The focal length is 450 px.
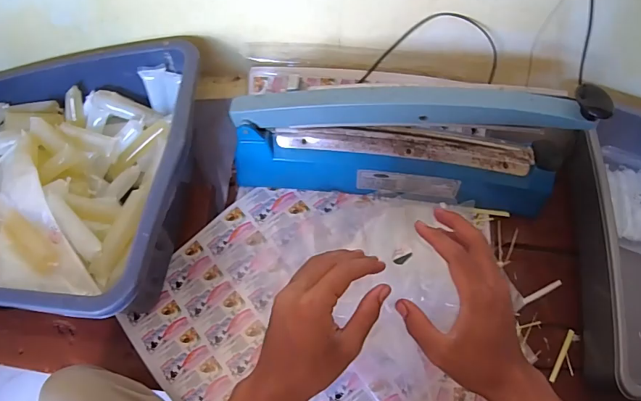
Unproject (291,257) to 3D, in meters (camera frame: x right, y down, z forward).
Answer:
(-0.033, 0.066, 0.518)

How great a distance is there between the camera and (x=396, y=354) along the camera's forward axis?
1.528ft

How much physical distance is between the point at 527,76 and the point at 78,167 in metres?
0.628

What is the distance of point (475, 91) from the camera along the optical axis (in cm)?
44.4

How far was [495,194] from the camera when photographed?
52.4cm

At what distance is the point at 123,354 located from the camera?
474mm

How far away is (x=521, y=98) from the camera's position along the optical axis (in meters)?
0.432

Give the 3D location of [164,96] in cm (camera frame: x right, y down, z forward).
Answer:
(-20.7, -14.9, 57.4)

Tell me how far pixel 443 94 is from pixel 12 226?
52.9 cm

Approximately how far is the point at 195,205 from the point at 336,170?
19.3 cm

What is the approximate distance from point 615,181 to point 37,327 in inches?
33.57

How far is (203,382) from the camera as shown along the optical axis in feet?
1.488

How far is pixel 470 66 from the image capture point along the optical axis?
0.551 meters

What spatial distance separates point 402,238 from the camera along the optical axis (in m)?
0.508

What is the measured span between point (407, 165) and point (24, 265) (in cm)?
46.7

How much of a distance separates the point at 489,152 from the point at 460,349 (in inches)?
10.14

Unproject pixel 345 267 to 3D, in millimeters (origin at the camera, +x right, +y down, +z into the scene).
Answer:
(21, 56, 368)

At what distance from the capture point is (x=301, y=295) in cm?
34.8
